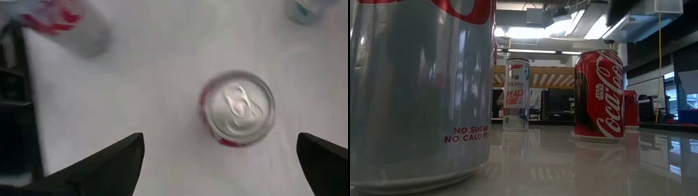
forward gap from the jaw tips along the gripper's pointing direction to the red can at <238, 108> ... 5.7 cm
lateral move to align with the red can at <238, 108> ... Right by 1.6 cm
